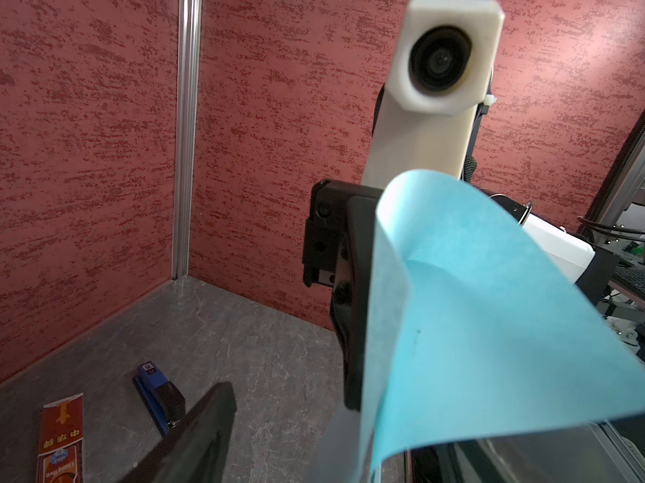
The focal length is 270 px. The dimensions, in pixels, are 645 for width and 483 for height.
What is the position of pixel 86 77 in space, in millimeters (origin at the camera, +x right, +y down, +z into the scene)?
(-421, -274, 498)

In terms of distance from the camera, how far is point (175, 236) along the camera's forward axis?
838 mm

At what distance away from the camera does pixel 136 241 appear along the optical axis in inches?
28.11

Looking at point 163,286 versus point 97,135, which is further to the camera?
point 163,286

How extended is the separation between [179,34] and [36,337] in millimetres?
678

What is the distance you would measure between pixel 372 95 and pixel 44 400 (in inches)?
33.01

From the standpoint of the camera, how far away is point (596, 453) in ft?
2.06

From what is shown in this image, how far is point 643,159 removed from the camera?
1.722ft

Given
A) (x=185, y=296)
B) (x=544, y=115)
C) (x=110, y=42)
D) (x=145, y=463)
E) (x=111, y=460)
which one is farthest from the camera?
(x=185, y=296)

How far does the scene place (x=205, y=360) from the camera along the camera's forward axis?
62.6cm

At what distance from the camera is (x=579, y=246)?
0.32 meters

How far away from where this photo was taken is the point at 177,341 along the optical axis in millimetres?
653

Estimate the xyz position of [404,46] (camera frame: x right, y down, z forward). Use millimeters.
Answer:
(30, -67, 97)

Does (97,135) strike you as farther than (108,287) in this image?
No

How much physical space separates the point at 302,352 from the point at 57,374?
48.1cm

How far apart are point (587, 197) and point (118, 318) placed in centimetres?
112.2

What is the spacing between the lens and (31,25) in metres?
0.41

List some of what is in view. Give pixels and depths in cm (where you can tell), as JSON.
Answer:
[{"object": "red packet", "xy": [61, 443], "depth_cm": 42.3}, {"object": "blue stapler", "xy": [157, 396], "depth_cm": 48.7}, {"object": "light-blue curl", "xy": [472, 312]}]
